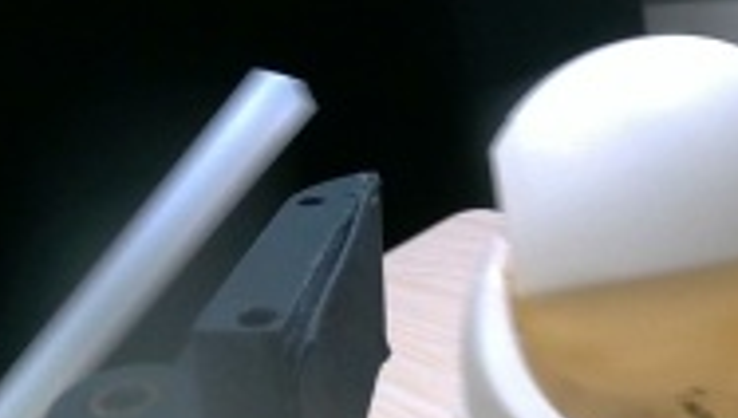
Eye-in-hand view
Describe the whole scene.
A dark grey gripper finger with two holes in its top edge reaches in from the bottom, next to a slanted, pale silvery rod. On the right is a white container with a brownish inside and an upright white piece that looks like a raised lid. A light wood-grained surface shows between them, and the background is almost black.
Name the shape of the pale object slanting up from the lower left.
A long, straight rod
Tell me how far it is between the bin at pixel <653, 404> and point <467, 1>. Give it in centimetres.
155.6
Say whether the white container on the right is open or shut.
Open
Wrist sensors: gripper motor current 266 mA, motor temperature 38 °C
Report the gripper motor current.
266 mA
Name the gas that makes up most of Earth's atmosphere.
Nitrogen
